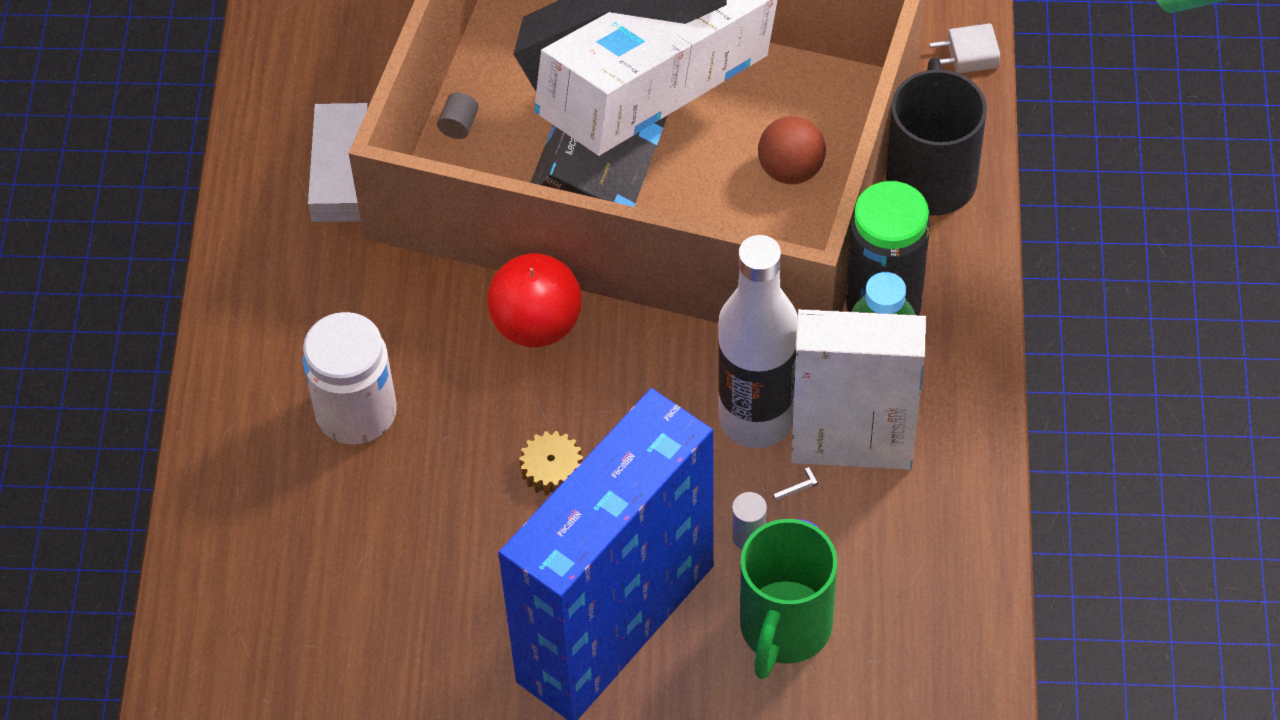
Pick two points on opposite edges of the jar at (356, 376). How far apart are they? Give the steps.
Actual span ≈ 6.4 cm
Edge pixels: (308, 386), (390, 370)
Span in pixels = √((390 - 308)² + (386 - 370)²) = 84 px
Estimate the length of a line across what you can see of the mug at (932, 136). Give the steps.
Actual span ≈ 7.5 cm
Edge pixels: (890, 131), (982, 143)
Span in pixels = √((982 - 890)² + (143 - 131)²) = 93 px
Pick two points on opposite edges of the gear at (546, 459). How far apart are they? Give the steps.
Actual span ≈ 4.8 cm
Edge pixels: (527, 481), (567, 438)
Span in pixels = √((567 - 527)² + (481 - 438)²) = 59 px
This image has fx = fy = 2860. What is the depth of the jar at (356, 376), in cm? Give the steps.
Depth = focal length · actual span / span in pixels = 2860 · 6.4 / 84 = 217.9 cm
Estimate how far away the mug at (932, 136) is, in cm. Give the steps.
Depth = focal length · actual span / span in pixels = 2860 · 7.5 / 93 = 230.6 cm
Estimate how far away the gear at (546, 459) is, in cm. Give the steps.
Depth = focal length · actual span / span in pixels = 2860 · 4.8 / 59 = 232.7 cm
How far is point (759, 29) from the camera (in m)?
2.358
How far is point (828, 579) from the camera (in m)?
2.146
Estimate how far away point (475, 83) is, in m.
2.462
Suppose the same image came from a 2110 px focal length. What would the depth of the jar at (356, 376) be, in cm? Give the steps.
Depth = focal length · actual span / span in pixels = 2110 · 6.4 / 84 = 160.8 cm
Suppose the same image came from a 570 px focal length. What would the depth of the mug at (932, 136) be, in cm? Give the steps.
Depth = focal length · actual span / span in pixels = 570 · 7.5 / 93 = 46.0 cm
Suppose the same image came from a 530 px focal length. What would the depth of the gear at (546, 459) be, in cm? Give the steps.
Depth = focal length · actual span / span in pixels = 530 · 4.8 / 59 = 43.1 cm
